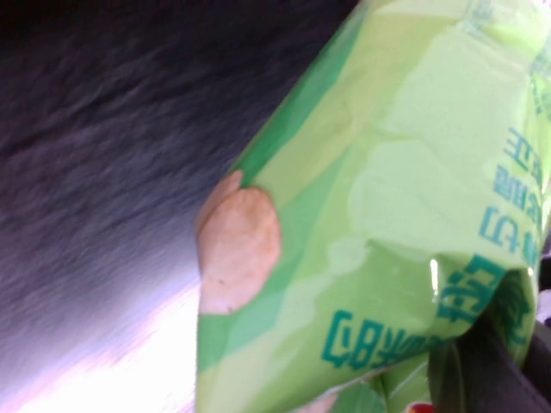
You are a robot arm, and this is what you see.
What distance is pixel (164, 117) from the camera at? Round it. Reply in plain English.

Depth: 11 inches.

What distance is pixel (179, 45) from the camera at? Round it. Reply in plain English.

Depth: 11 inches.

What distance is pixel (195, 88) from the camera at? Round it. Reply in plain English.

Depth: 11 inches.

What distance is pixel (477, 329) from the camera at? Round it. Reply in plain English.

Depth: 4 inches.

